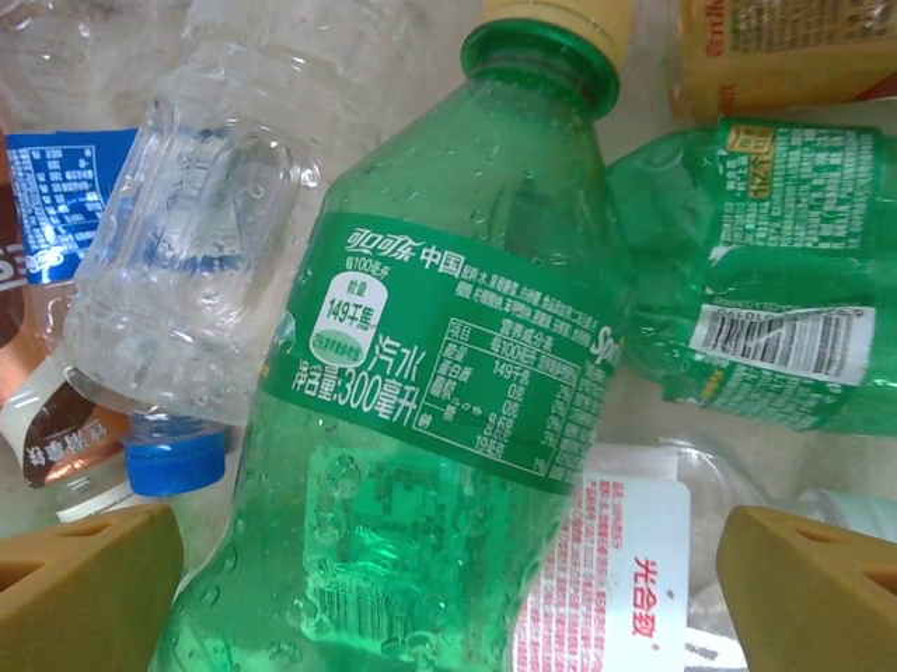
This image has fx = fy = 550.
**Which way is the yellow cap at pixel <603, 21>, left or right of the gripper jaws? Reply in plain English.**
To bring the tool in line with the yellow cap at pixel <603, 21>, nudge it right.

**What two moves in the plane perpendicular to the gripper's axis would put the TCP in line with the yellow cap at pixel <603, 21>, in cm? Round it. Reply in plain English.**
In the end effector's frame, pointing the fingers straight at the yellow cap at pixel <603, 21> calls for a shift of 3 centimetres right and 8 centimetres up.

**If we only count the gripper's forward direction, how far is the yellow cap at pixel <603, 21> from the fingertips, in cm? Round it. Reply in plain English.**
Along where the gripper points, the separation between its tips and the yellow cap at pixel <603, 21> is 5 centimetres.

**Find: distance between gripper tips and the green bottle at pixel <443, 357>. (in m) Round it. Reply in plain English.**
Distance from the claw tips to the green bottle at pixel <443, 357> is estimated at 0.03 metres.

